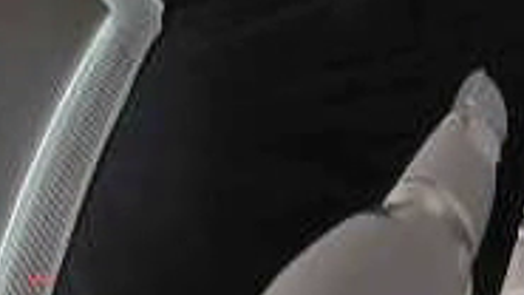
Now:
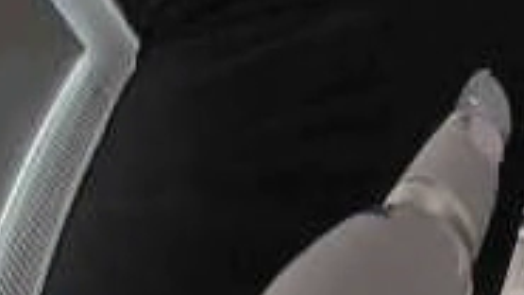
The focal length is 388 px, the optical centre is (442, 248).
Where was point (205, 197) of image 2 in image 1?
[230, 157]
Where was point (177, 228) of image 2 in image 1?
[202, 188]
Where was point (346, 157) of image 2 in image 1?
[372, 120]
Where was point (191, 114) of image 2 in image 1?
[215, 77]
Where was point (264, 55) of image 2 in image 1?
[289, 19]
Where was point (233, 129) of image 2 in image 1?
[258, 91]
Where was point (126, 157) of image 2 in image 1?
[150, 119]
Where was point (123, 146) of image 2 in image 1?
[147, 108]
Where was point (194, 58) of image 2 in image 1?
[218, 21]
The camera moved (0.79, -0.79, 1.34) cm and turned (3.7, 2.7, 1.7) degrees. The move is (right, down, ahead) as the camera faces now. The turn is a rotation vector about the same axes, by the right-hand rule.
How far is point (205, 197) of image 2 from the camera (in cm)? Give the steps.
Same point in image 1: (230, 157)
Lens distortion: too large to triangulate
Depth ≈ 85.3 cm
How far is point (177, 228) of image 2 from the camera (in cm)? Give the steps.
Same point in image 1: (202, 188)
Lens distortion: too large to triangulate
Depth ≈ 82.5 cm
